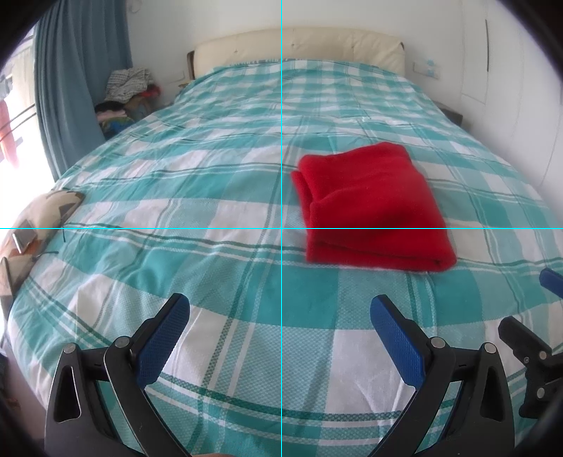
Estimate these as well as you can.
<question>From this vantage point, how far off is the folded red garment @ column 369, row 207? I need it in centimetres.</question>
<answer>21.5 cm</answer>
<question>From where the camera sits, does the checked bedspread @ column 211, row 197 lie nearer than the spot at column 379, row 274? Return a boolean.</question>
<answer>False</answer>
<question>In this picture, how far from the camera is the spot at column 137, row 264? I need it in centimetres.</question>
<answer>24.3 cm</answer>
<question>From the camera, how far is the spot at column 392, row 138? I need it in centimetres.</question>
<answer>45.3 cm</answer>
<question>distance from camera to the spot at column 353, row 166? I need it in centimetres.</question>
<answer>30.6 cm</answer>
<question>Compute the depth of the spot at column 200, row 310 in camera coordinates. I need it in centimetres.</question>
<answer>19.4 cm</answer>
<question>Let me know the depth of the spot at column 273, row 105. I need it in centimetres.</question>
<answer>76.3 cm</answer>
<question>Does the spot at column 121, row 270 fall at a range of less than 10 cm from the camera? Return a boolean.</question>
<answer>False</answer>
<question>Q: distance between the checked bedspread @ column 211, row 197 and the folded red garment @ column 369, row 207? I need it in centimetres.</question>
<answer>22.9 cm</answer>
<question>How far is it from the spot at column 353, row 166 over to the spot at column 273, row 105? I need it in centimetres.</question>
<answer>62.7 cm</answer>
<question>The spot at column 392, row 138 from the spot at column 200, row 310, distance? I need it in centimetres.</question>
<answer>54.4 cm</answer>
